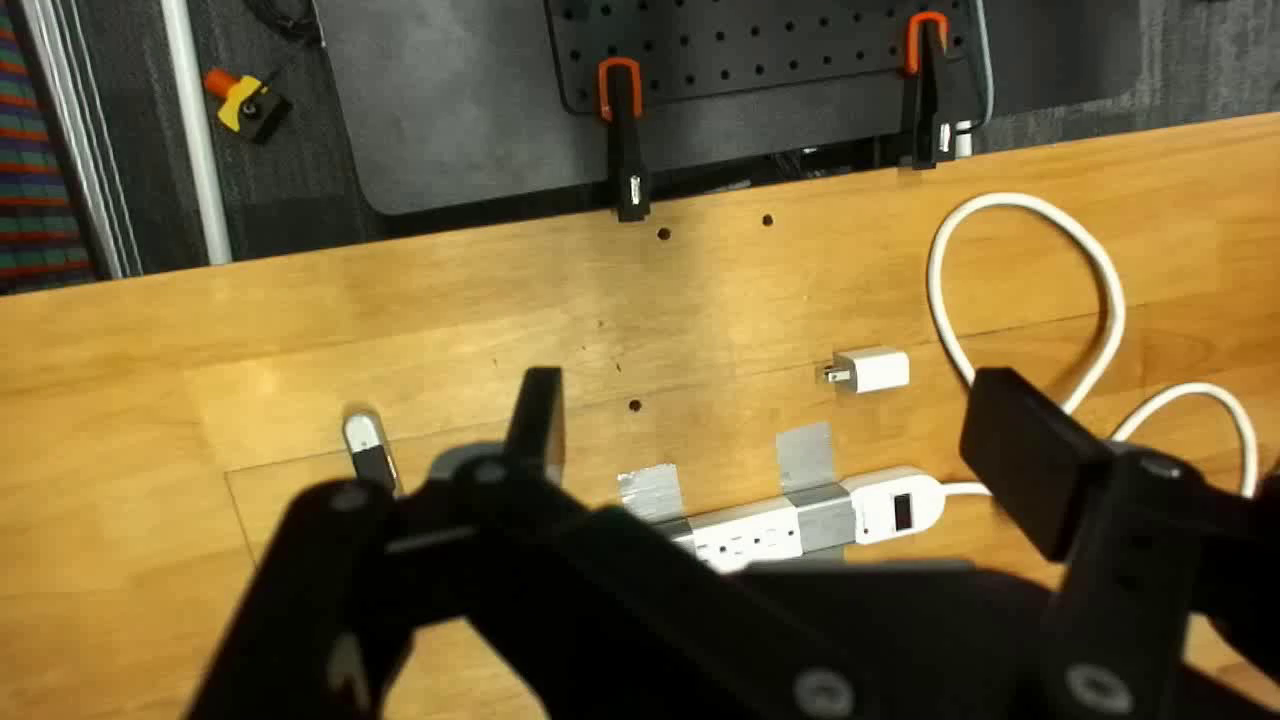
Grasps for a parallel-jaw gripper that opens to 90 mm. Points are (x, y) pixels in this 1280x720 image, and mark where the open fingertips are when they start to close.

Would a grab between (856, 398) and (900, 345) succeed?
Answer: Yes

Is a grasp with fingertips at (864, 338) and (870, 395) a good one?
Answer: Yes

